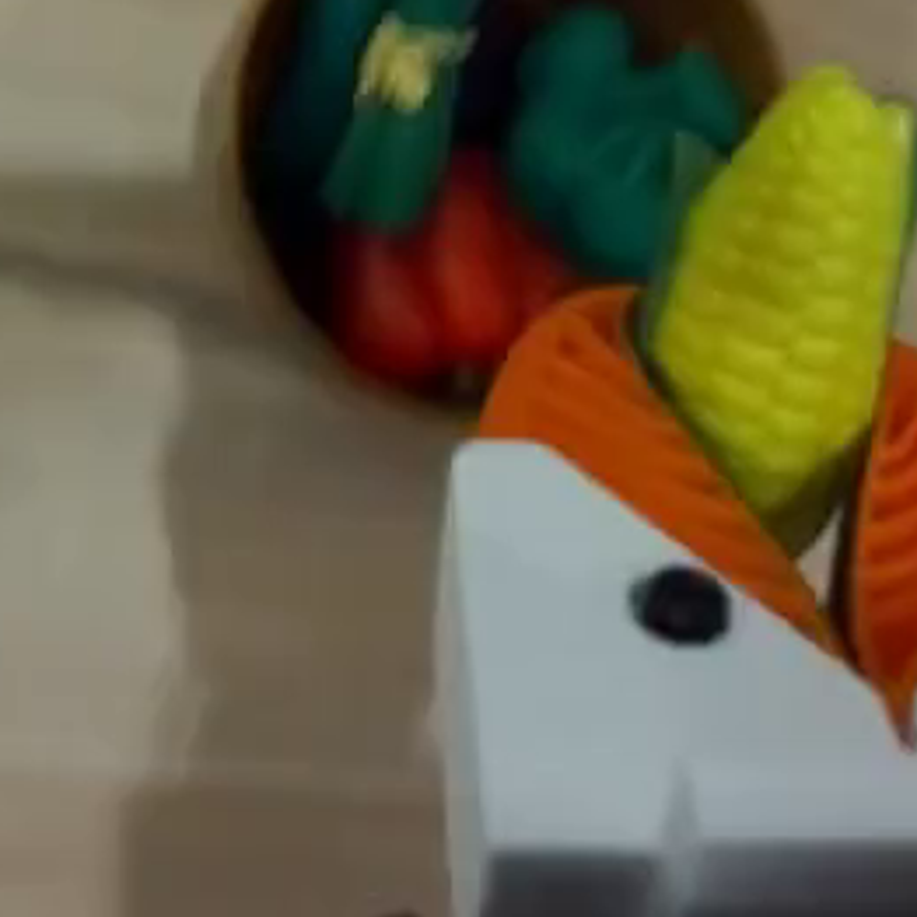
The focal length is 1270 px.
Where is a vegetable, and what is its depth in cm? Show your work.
Location: (442, 288)
Opposite edges: (344, 351), (523, 228)
Size in pixels = √((523 - 344)² + (351 - 228)²) = 217 px
Physical size ≈ 5.5 cm
Depth = focal length × physical size / size in pixels = 1270 × 5.5 / 217 = 32.2 cm
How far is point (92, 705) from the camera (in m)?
0.36
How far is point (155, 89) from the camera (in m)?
0.38
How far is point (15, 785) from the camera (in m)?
0.35
